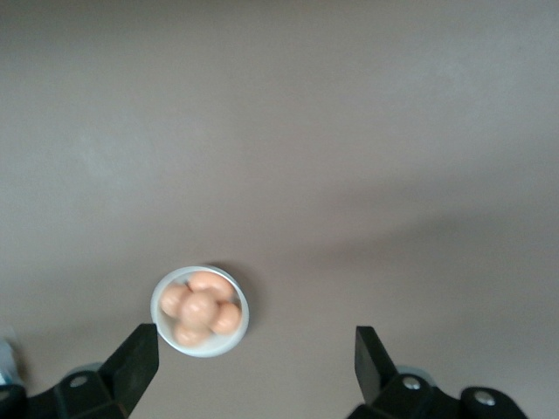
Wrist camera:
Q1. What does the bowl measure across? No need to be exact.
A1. About 12 centimetres.

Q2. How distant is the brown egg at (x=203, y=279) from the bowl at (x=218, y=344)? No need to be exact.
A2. Roughly 9 centimetres.

